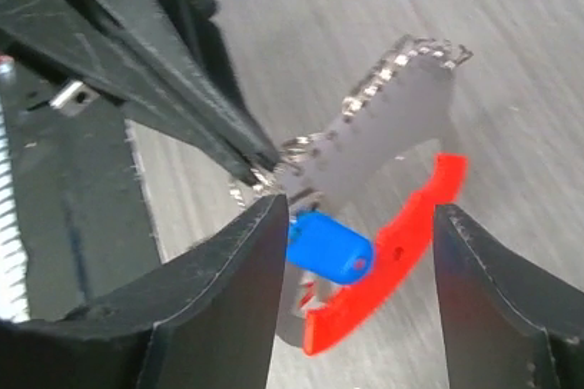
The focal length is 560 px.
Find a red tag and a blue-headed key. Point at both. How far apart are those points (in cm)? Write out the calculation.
Red tag: at (387, 259), depth ≈ 23.9 cm
Blue-headed key: at (332, 246), depth ≈ 20.7 cm
Offset across the image ≈ 2.4 cm
Depth offset = 23.9 - 20.7 = 3.2 cm
Straight-line distance = sqrt(offset across the image^2 + depth offset^2) = sqrt(2.4^2 + 3.2^2) = 4.0 cm
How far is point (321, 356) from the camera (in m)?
0.327
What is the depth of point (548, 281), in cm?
9.1
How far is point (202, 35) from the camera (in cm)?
22.7
